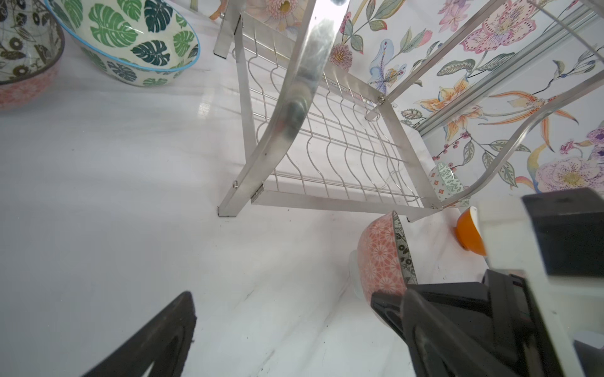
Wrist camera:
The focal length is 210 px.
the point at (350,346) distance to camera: 24 cm.
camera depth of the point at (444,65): 61 cm.
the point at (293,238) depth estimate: 26 cm.
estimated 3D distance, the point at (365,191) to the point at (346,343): 22 cm.
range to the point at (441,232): 50 cm.
